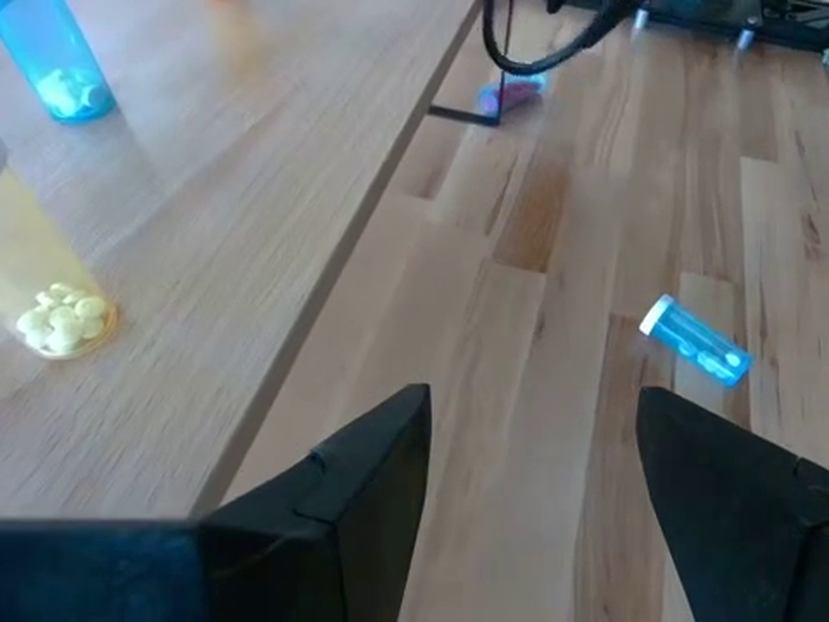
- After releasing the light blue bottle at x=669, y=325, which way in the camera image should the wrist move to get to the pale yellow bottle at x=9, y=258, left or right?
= left
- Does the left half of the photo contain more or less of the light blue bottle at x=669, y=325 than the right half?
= less
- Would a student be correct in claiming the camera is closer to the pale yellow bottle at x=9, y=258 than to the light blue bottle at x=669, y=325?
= yes
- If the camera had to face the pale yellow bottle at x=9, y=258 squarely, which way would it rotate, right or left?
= left
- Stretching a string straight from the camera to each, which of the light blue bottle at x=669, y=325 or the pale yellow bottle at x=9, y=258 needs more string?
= the light blue bottle
